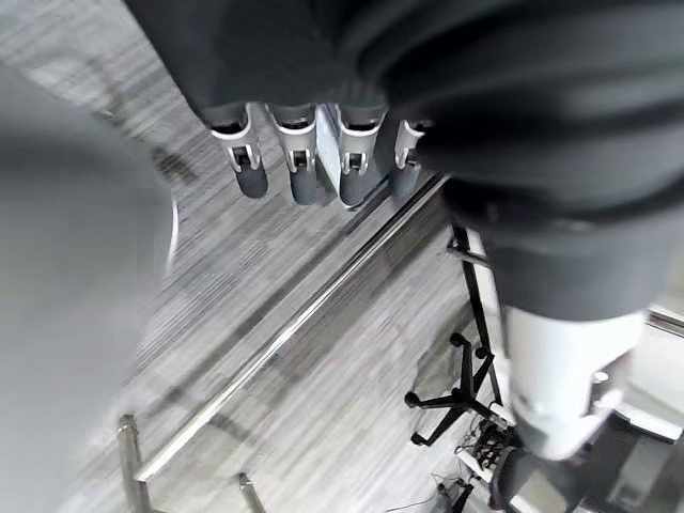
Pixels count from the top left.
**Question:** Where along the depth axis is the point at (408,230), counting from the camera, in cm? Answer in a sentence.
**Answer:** The range from the camera to the point at (408,230) is 99.8 cm.

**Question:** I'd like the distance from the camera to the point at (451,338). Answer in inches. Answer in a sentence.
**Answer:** From the lens, the point at (451,338) is about 54.1 in away.

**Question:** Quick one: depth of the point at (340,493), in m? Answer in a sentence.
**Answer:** Looking through the camera, the point at (340,493) is about 1.272 m away.

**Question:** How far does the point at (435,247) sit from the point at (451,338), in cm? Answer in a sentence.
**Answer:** The distance of the point at (451,338) from the point at (435,247) is about 46.3 cm.

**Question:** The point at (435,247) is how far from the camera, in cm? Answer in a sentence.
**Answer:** In camera coordinates, the point at (435,247) has a depth of 110.5 cm.

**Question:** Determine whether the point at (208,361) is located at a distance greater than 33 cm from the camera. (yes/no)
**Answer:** Yes

